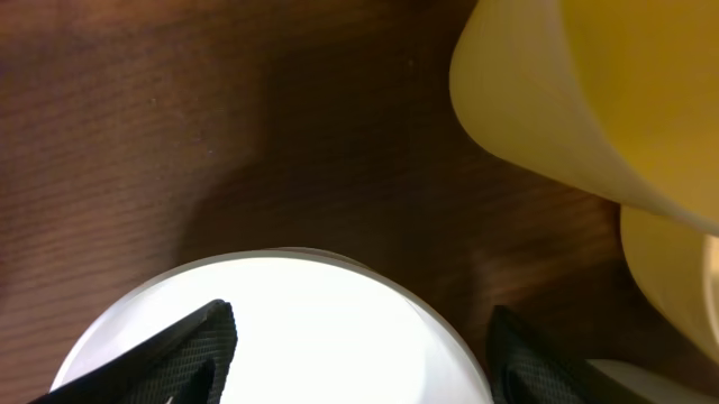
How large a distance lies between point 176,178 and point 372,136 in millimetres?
71

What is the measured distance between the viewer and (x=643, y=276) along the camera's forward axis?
124 mm

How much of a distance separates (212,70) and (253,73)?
14 mm

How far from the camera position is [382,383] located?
14.2 centimetres

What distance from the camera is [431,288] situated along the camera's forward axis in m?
0.138

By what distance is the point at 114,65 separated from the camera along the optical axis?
0.124 meters

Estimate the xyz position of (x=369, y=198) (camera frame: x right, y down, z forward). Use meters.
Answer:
(0.005, -0.001, 0.132)

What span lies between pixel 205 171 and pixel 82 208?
1.83 inches

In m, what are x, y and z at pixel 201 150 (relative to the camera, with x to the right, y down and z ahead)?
(-0.055, -0.018, 0.128)

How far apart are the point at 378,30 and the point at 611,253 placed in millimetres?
120

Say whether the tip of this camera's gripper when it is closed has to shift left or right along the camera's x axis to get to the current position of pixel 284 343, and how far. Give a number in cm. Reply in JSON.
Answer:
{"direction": "left", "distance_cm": 2.7}

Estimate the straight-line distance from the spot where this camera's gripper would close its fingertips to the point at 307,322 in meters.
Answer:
0.047

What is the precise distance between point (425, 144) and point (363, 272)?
6.1 cm

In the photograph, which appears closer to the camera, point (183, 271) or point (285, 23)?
point (183, 271)

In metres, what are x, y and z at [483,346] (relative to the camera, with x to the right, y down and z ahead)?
(0.050, 0.057, 0.141)

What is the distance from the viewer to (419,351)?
13.9 centimetres

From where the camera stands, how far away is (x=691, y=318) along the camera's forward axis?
0.328 ft

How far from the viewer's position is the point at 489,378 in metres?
0.142

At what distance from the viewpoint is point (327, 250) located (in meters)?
0.134

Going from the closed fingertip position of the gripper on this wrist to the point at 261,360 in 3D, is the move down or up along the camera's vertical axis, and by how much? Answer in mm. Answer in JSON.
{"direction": "down", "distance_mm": 27}

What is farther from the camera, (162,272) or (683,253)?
(162,272)

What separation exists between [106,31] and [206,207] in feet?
0.222

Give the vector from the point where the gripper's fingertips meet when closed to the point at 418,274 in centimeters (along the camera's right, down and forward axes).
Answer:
(2.4, -0.7, 4.2)

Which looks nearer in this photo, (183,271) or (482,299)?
(183,271)

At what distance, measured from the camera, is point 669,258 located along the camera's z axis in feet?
0.342
